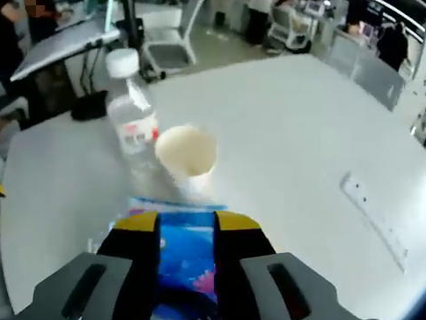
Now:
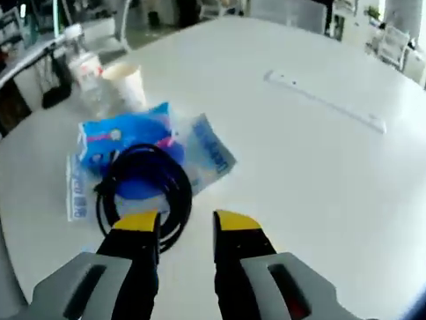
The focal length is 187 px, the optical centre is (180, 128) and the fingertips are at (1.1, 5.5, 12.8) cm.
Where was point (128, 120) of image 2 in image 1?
[177, 234]
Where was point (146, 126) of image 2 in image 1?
[196, 249]
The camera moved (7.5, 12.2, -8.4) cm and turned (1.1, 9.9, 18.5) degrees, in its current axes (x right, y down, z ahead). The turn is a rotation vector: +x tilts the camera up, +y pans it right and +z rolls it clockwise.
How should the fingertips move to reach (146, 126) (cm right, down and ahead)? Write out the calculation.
Match in image 1: (196, 249)
Lens distortion: too large to triangulate
Depth ≈ 24.8 cm
Right of the camera = (x - centre x) · depth / focal length = (146 - 180) · 24.8 / 187 = -4.5 cm
Down from the camera = (y - centre y) · depth / focal length = (126 - 128) · 24.8 / 187 = -0.3 cm
From the fingertips = (right, down, depth) - fingertips = (-4.5, -0.3, 24.8) - (1.1, 5.5, 12.8) = (-5.6, -5.8, 12.0) cm
Would closing now pinch that exact spot? no
